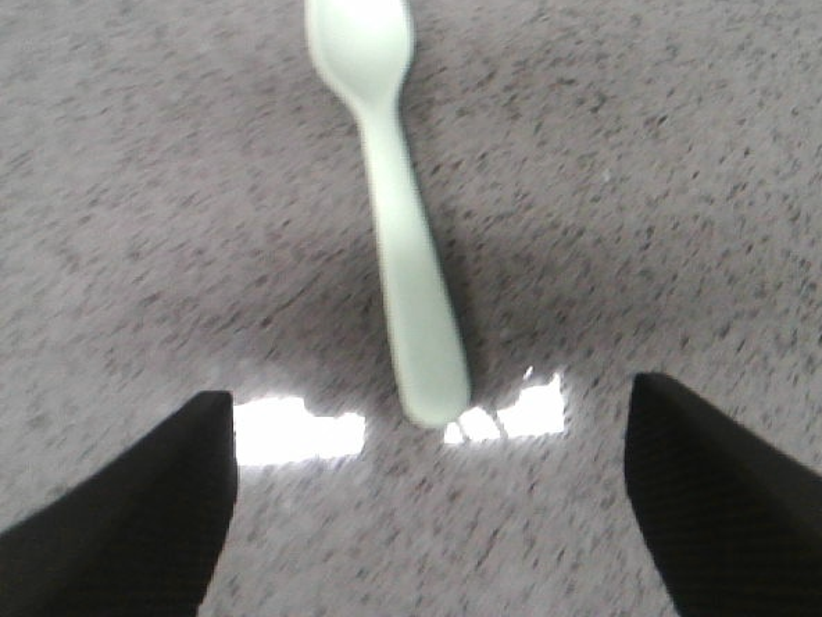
Aiming the tool tip at the spoon without moving forward requires 2.1 cm left and 5.9 cm up.
Only counting the approach direction, the spoon is forward of the fingertip plane by 13.1 cm.
